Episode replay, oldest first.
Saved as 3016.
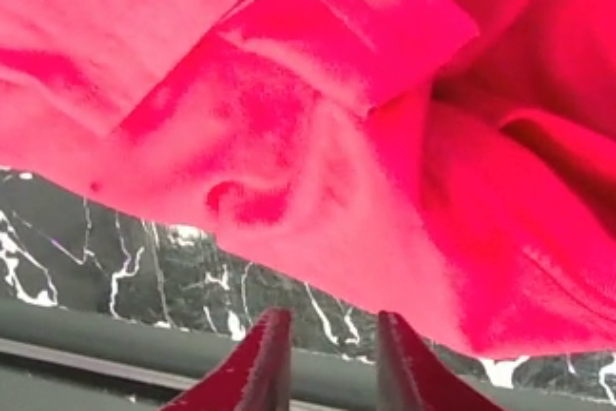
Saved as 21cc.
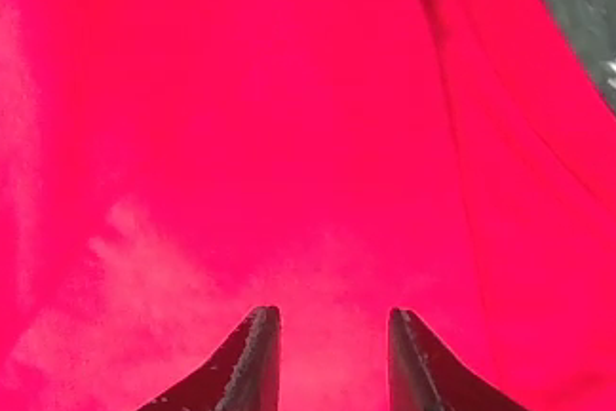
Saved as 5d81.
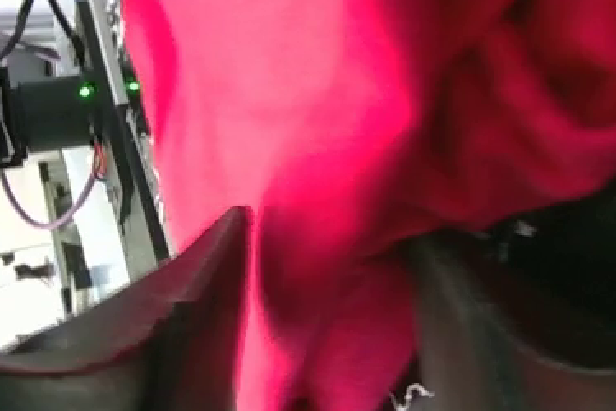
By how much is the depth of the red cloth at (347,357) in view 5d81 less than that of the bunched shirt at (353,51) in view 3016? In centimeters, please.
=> 3.9 cm
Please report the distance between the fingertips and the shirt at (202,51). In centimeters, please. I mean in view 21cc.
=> ~7.0 cm
